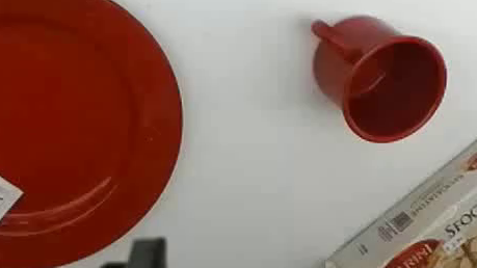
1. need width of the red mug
109 mm wide.
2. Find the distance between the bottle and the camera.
This image doesn't seem to have a bottle in it.
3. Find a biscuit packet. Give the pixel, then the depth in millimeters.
(455, 233), 750 mm
